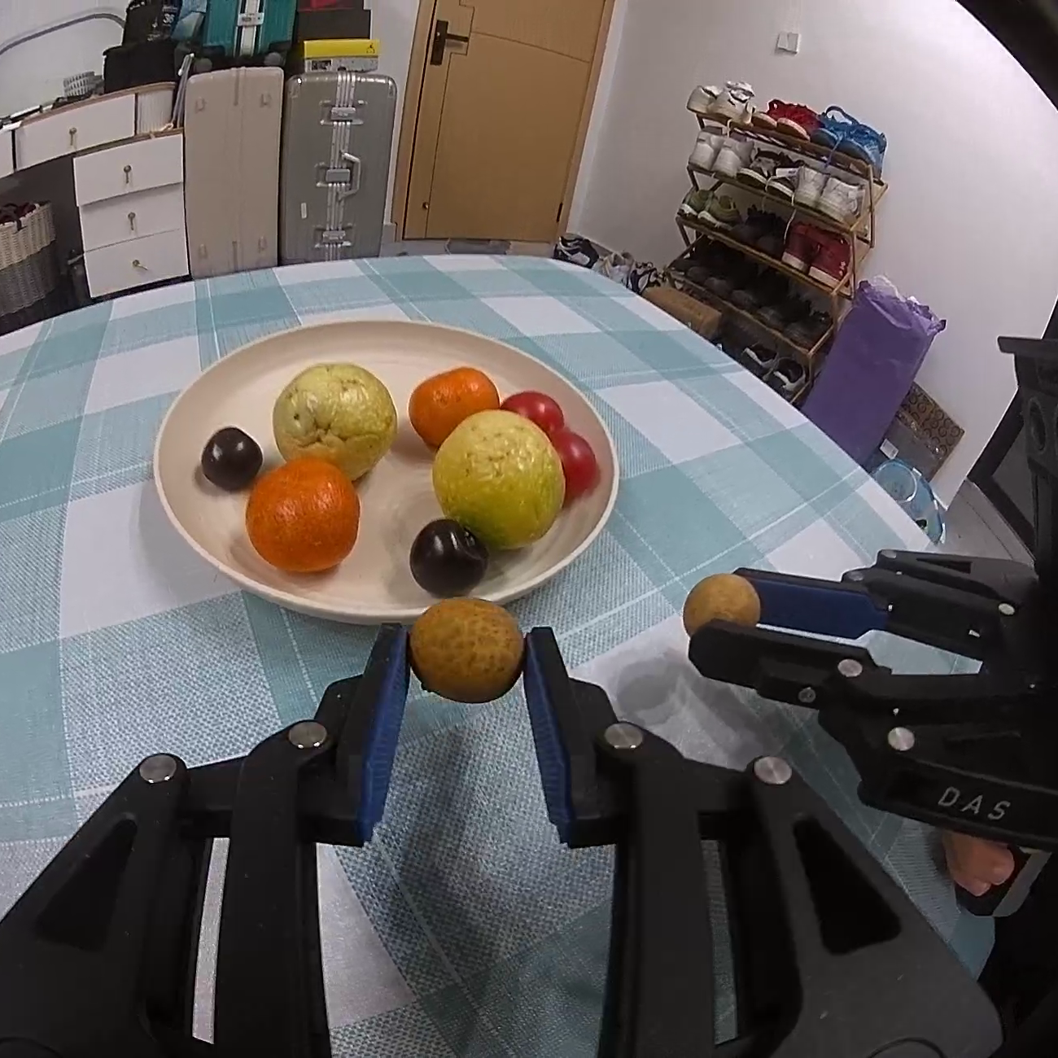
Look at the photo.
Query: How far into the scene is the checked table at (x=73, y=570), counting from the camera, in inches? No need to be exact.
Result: 6 in
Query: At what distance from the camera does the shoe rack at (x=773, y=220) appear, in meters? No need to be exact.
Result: 1.23 m
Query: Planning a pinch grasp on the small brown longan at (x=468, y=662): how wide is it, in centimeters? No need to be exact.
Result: 3 cm
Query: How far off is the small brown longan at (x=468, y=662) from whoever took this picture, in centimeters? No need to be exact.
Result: 11 cm
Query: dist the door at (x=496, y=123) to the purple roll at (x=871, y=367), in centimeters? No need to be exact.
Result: 184 cm
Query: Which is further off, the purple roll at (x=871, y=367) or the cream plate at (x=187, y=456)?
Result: The purple roll
